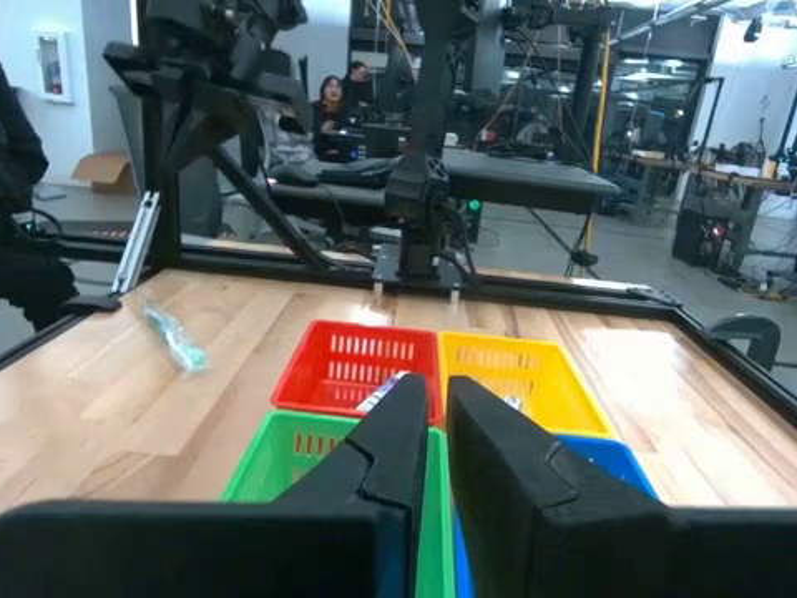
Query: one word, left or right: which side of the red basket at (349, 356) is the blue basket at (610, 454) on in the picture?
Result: Right
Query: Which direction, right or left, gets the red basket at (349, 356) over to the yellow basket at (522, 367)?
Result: Right
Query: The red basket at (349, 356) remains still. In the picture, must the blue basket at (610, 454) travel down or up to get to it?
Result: Up
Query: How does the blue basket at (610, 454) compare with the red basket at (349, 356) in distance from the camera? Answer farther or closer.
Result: Closer
